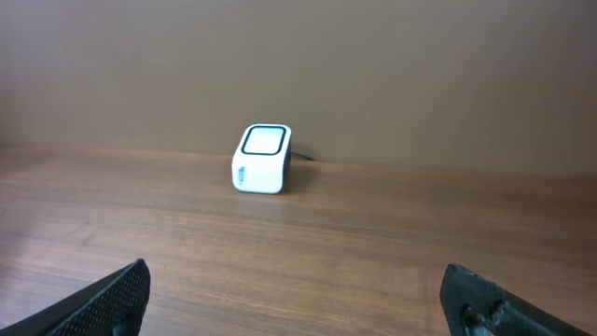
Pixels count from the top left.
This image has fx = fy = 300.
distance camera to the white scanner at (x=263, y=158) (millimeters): 514
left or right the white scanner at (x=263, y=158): left
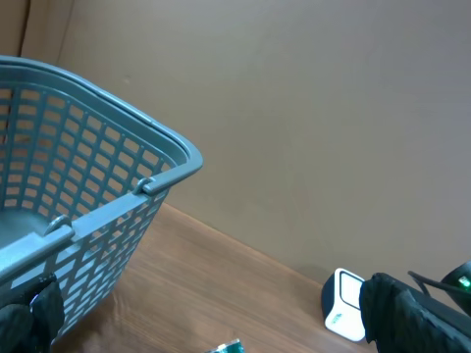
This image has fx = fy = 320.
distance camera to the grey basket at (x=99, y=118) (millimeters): 479
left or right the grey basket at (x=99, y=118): left
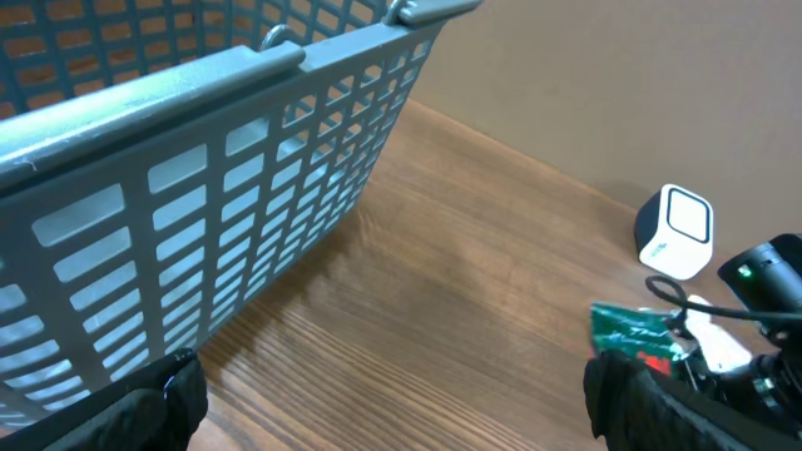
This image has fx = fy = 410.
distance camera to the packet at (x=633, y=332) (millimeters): 451
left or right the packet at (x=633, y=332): right
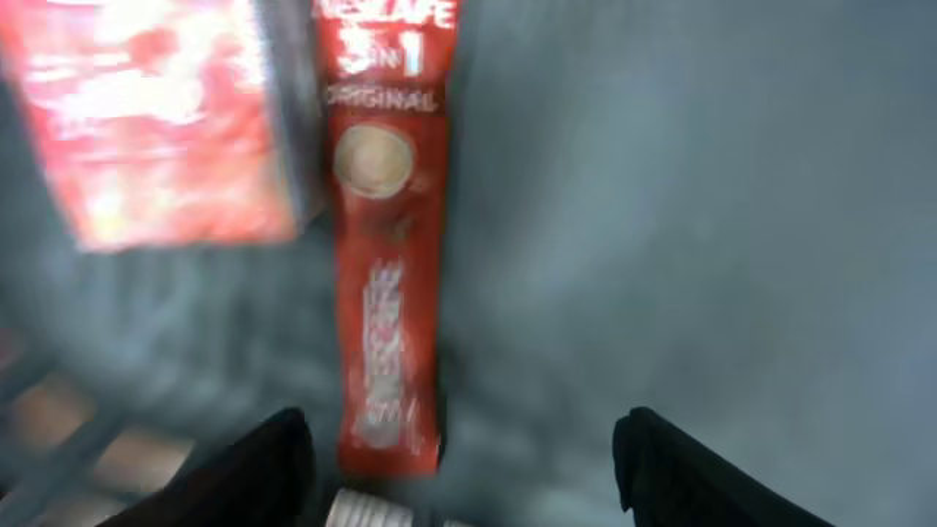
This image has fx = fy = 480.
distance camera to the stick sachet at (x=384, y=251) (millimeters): 120
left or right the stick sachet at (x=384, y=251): left
